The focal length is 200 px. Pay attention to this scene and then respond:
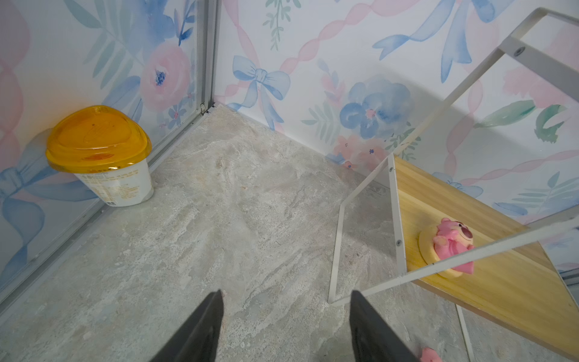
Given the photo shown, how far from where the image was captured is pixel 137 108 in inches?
13.67

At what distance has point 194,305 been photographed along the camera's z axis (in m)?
0.27

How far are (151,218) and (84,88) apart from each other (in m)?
0.18

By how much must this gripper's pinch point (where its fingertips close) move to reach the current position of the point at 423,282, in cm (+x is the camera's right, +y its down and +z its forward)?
(14.8, 4.8, 12.1)

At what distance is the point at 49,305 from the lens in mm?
225

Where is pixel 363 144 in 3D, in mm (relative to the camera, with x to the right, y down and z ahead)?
(202, -96, 525)

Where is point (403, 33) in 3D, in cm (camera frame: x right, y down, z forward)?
(21.3, -25.4, 36.4)

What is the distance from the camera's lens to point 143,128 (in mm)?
381

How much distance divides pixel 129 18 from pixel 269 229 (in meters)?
0.35

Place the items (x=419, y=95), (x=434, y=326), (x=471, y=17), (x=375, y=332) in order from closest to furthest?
(x=375, y=332), (x=471, y=17), (x=434, y=326), (x=419, y=95)

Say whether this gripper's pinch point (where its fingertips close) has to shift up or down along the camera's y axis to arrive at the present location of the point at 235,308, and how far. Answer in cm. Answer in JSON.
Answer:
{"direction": "down", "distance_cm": 11.2}

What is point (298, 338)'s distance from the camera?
28.7 cm

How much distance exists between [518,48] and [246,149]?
411mm

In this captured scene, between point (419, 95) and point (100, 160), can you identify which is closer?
point (100, 160)

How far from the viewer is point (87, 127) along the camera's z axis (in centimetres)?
23.8

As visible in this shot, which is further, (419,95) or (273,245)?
(419,95)

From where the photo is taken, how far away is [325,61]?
0.42 meters

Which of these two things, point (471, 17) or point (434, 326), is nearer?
point (471, 17)

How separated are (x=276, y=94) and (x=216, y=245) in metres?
0.35

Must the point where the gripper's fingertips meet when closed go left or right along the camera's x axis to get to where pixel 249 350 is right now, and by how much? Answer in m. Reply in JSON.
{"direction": "left", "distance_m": 0.046}

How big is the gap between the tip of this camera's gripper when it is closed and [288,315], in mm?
243

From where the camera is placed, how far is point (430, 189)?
319 millimetres

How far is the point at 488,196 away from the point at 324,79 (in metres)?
0.52

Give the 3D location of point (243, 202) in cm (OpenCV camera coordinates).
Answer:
(-7.9, 3.2, 38.0)

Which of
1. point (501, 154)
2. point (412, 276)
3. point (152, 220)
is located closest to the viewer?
point (412, 276)

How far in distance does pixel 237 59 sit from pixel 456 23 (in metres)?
0.42

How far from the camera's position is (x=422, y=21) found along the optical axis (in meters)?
0.35
